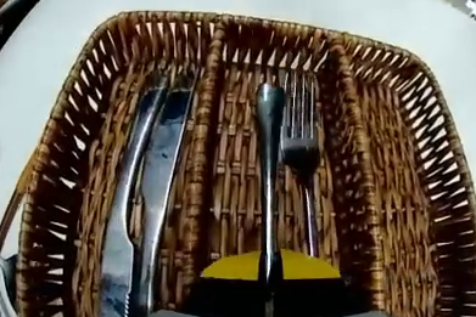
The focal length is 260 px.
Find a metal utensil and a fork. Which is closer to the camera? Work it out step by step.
Metal utensil: pixel (118, 245), depth ≈ 11.7 cm
Fork: pixel (298, 124), depth ≈ 17.7 cm
Compare the depths: 11.7 < 17.7
Closer: metal utensil
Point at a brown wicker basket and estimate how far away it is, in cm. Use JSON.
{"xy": [396, 207], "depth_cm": 16.1}
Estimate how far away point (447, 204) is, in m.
0.145
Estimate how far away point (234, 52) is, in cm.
18.2
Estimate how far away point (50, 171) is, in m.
0.097
